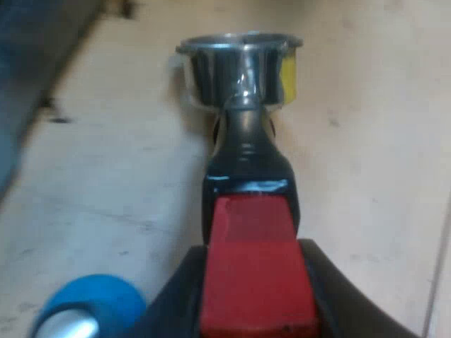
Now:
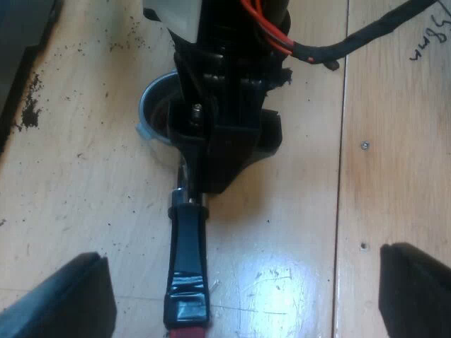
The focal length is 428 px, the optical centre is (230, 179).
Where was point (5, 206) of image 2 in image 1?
[67, 97]
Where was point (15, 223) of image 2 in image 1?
[78, 121]
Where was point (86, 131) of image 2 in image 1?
[178, 34]
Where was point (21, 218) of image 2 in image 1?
[86, 116]
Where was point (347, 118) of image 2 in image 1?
out of view
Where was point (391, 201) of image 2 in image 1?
out of view
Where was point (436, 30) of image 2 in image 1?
out of view
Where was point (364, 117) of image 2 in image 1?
out of view
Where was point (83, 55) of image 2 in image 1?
out of view
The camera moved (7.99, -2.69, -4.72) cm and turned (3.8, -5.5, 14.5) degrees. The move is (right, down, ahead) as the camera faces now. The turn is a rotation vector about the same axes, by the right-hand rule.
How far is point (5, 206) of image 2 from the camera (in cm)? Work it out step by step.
In image 1: (67, 97)
Lens distortion: small
With the camera's turn undone = (67, 97) rotated by (-3.8, 5.5, -14.5) degrees = (102, 164)
Parallax in x = 102 - 5 = 97 px
Pixels from centre = 102 - 230 = -128 px
Depth = (focal length × move right - pixels from centre × move ahead) / parallax = (428 × 7.99 - (-128) × (-4.72)) / 97 = (3419.72 - 604.16) / 97 = 2815.56 / 97 = 29.0 cm
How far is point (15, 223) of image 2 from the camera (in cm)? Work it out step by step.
In image 1: (78, 121)
Lens distortion: small
With the camera's turn undone = (78, 121) rotated by (-3.8, 5.5, -14.5) degrees = (117, 184)
Parallax in x = 117 - 15 = 102 px
Pixels from centre = 117 - 230 = -113 px
Depth = (focal length × move right - pixels from centre × move ahead) / parallax = (428 × 7.99 - (-113) × (-4.72)) / 102 = (3419.72 - 533.36) / 102 = 2886.36 / 102 = 28.3 cm
